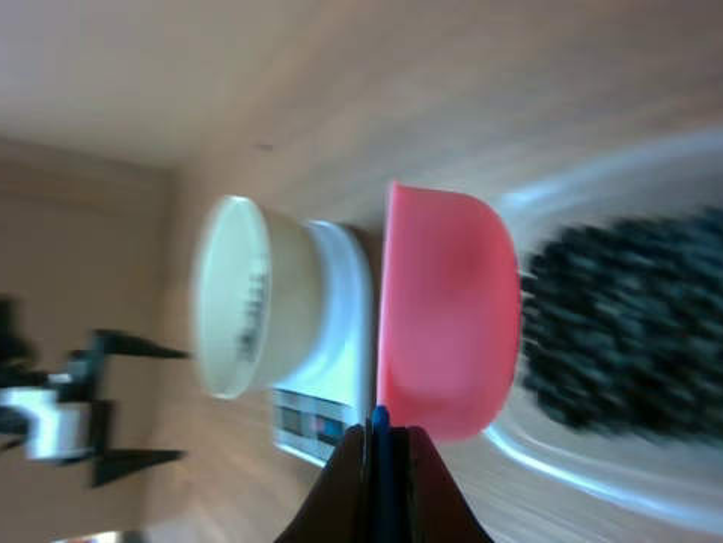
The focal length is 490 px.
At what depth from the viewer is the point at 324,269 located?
394 millimetres

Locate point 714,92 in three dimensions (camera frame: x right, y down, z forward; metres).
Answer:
(0.156, -0.079, 0.205)

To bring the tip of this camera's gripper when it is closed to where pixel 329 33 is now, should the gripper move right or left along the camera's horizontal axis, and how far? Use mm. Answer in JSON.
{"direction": "left", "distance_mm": 39}

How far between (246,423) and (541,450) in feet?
1.51

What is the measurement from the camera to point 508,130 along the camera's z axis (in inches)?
11.98

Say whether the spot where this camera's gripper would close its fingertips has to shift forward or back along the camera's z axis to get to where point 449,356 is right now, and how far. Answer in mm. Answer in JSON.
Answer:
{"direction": "forward", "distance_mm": 20}

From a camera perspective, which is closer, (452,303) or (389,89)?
(452,303)

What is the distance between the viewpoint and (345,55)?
1.611 feet

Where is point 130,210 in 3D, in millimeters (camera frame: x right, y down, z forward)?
(-494, -131, 1074)

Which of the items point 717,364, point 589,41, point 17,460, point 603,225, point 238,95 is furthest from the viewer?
point 17,460

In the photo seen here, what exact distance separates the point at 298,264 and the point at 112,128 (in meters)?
0.73

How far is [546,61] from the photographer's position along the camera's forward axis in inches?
11.17

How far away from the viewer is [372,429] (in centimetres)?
9.0

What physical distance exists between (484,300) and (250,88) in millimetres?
692

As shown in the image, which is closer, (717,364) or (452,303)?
(452,303)

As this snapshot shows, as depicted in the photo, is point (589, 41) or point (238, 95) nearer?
point (589, 41)

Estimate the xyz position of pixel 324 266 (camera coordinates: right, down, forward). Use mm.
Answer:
(-29, -4, 395)

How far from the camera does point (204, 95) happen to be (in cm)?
77.4

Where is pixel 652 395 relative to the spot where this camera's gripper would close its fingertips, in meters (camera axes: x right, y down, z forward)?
(0.109, 0.014, 0.089)

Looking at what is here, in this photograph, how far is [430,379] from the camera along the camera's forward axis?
0.369ft

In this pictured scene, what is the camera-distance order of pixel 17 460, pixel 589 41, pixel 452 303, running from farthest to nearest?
pixel 17 460 > pixel 589 41 > pixel 452 303

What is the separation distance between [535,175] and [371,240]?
17.1cm

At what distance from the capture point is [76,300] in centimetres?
101.8

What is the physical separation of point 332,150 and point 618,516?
1.285ft

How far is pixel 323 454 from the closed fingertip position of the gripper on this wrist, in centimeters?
36.0

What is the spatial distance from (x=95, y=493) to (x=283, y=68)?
94.7cm

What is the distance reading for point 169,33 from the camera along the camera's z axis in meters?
0.62
